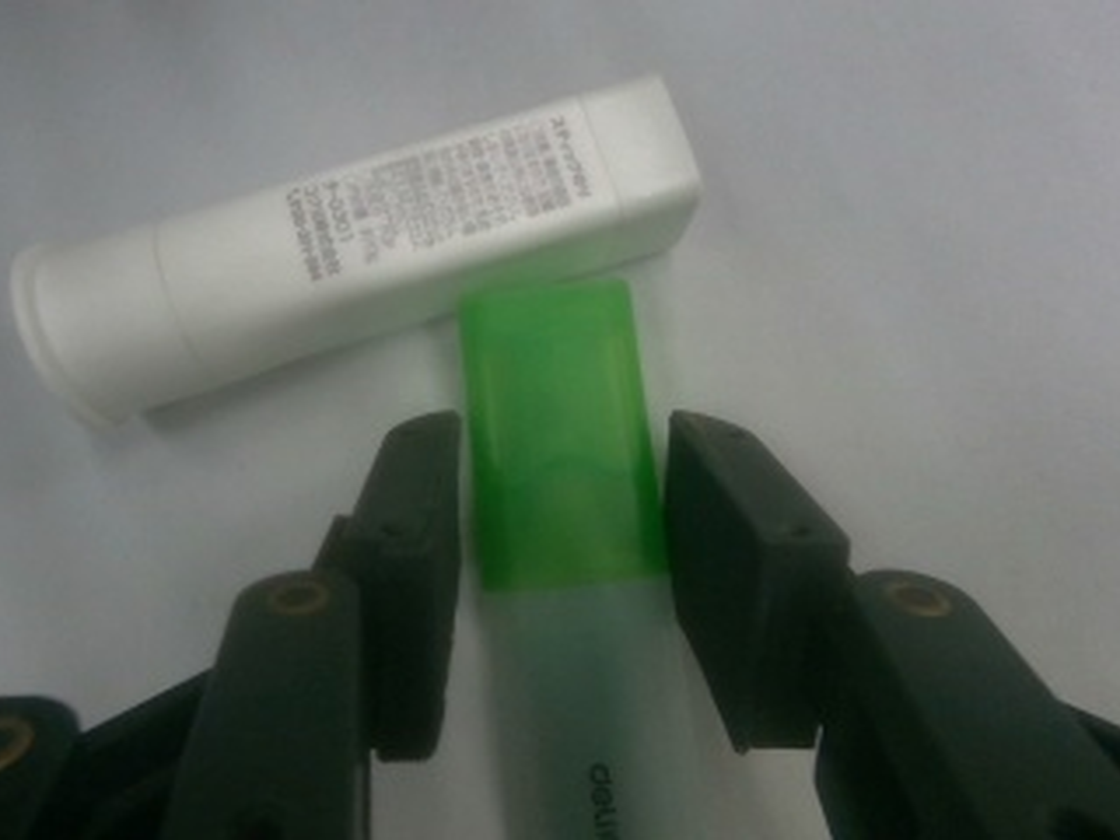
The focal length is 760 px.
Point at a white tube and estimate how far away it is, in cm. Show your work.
Pixel: (169, 306)
Endpoints: (28, 348), (692, 163)
Apparent size = sqrt((692 - 28)^2 + (348 - 163)^2) = 689 px
True size: about 8.8 cm
Distance = focal length * true size / apparent size = 760 * 8.8 / 689 = 9.7 cm
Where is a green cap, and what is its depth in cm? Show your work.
Pixel: (561, 439)
Endpoints: (547, 290), (573, 582)
Apparent size = sqrt((573 - 547)^2 + (582 - 290)^2) = 293 px
True size: about 3.8 cm
Distance = focal length * true size / apparent size = 760 * 3.8 / 293 = 9.9 cm
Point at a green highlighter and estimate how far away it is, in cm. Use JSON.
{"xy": [572, 551], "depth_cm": 9.5}
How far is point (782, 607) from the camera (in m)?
0.07
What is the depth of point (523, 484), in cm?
9.7
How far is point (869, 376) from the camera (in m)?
0.11
